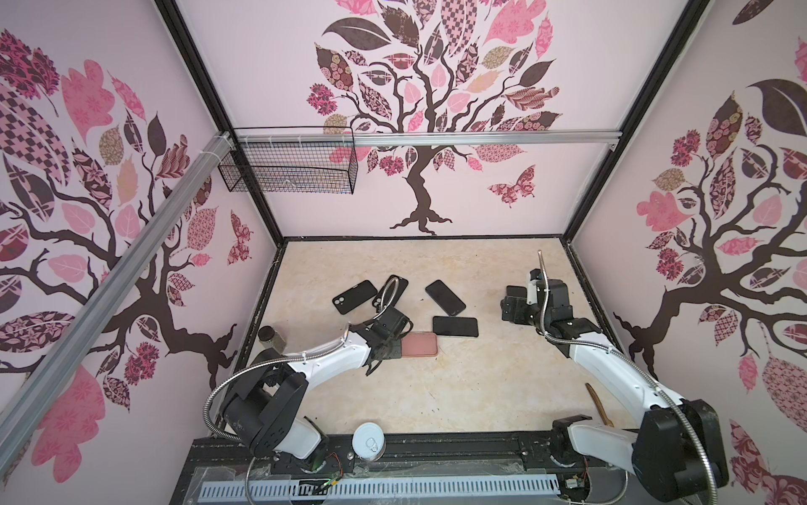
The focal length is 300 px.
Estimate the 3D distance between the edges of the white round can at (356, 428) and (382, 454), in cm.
8.2
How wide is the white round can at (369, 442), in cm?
7.8
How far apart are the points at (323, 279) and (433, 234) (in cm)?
47.8
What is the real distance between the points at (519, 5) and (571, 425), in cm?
95.4
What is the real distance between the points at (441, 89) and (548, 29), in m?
0.29
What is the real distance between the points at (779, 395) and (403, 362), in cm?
79.2
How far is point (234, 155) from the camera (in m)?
0.94
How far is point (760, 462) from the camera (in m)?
0.60
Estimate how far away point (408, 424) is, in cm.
80.3
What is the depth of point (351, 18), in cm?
72.5
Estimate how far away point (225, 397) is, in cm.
45.5
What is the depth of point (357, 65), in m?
0.81
